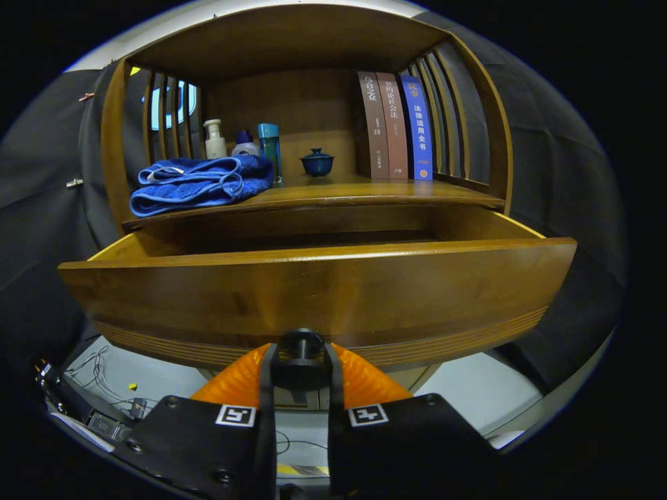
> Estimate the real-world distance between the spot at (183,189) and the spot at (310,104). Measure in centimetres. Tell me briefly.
The spot at (183,189) and the spot at (310,104) are 42.2 cm apart.
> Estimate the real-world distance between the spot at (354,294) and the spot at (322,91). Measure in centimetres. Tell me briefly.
The spot at (354,294) and the spot at (322,91) are 57.3 cm apart.
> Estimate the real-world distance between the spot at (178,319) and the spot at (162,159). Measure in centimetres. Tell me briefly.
The spot at (178,319) and the spot at (162,159) are 36.7 cm apart.
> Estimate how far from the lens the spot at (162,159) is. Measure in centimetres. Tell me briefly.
From the lens, the spot at (162,159) is about 30.0 cm away.
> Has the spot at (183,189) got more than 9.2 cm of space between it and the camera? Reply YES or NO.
YES
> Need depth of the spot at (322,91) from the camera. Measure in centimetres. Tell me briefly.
The spot at (322,91) has a depth from the camera of 43.4 cm.
